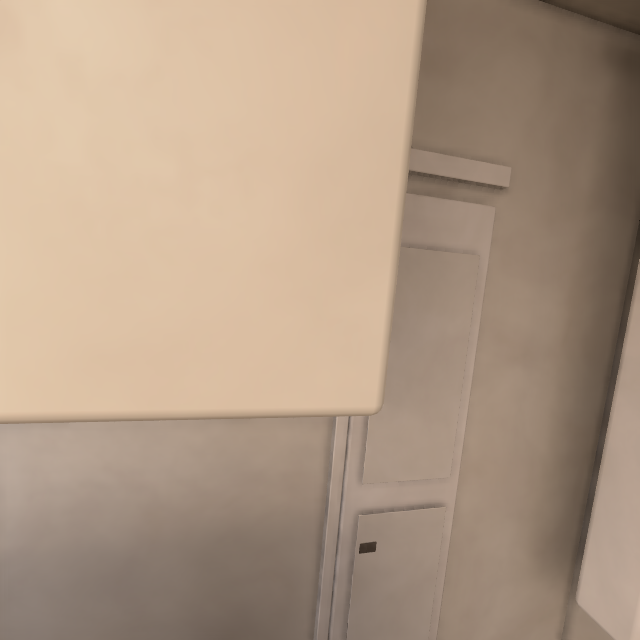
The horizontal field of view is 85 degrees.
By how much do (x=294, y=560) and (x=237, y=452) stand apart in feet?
1.343

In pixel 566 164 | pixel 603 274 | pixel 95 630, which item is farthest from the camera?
pixel 603 274

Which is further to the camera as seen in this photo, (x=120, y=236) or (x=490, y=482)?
(x=490, y=482)

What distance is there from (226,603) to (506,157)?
1586mm

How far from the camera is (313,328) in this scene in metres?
0.251

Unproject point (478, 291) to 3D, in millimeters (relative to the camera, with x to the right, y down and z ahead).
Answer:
(481, -86, 1058)

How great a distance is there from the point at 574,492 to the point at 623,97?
4.581 ft

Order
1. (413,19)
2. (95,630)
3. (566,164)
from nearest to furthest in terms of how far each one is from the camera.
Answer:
(413,19), (95,630), (566,164)

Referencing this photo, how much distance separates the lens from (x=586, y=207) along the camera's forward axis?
116.2 cm

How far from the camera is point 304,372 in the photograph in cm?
25.4

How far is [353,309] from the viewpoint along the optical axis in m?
0.256

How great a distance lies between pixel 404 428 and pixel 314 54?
99.0cm

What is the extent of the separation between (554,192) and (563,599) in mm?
1569

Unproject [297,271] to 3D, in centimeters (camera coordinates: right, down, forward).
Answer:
(-1.6, -3.4, 24.2)

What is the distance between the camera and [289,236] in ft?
0.780

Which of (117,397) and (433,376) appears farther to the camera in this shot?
(433,376)

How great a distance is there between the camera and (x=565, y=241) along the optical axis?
3.805 feet

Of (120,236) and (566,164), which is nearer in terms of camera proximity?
(120,236)

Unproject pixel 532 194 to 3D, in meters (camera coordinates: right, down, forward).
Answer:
(0.672, -0.397, 1.104)

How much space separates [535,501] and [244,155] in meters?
1.563

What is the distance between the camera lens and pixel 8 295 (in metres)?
0.203

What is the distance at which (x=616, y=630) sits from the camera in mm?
918

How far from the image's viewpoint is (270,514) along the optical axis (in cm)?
103.6
